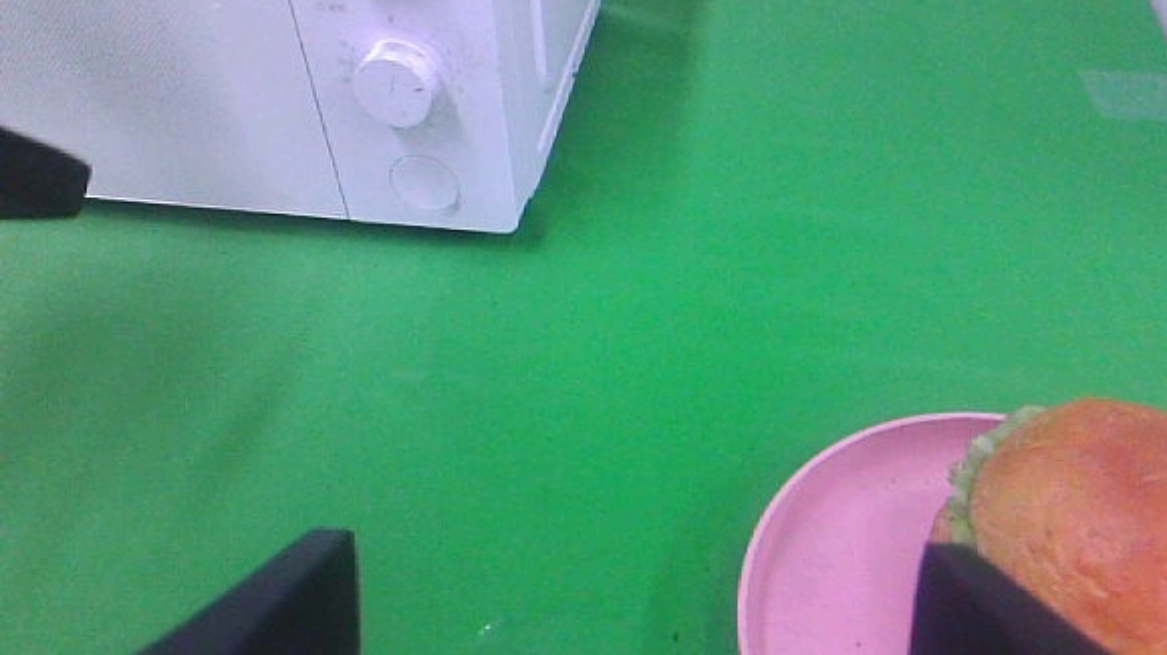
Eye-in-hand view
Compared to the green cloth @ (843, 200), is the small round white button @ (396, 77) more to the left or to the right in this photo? left
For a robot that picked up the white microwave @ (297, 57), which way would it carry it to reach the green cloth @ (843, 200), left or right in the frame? right
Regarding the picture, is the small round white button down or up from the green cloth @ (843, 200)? up
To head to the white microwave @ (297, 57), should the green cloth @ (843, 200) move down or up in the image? up
